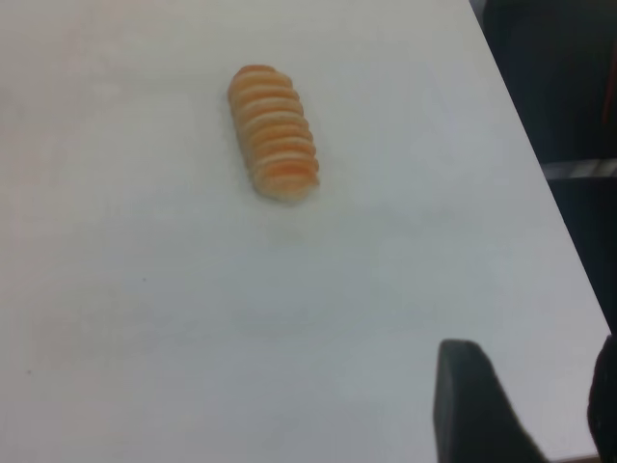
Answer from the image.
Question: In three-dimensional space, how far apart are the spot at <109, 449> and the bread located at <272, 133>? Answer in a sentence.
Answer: The estimated distance from the bread located at <272, 133> to the spot at <109, 449> is 273 millimetres.

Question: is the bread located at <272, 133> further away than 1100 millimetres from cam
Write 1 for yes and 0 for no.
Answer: 0

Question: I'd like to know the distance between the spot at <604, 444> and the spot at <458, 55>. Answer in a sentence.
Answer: The segment joining the spot at <604, 444> and the spot at <458, 55> has a length of 555 millimetres.

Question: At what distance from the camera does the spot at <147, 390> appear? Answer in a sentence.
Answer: In this image, the depth of the spot at <147, 390> is roughly 424 millimetres.

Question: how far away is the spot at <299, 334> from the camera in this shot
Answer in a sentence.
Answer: From the lens, the spot at <299, 334> is about 450 millimetres away.

